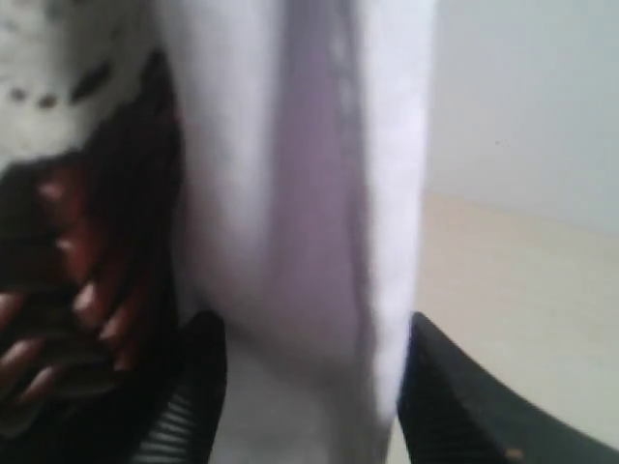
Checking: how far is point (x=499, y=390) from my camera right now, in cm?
8.2

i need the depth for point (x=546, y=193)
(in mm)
491

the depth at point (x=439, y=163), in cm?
49.5

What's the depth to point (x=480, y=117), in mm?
447

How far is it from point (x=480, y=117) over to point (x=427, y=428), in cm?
40.1

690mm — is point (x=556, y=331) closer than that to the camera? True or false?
True

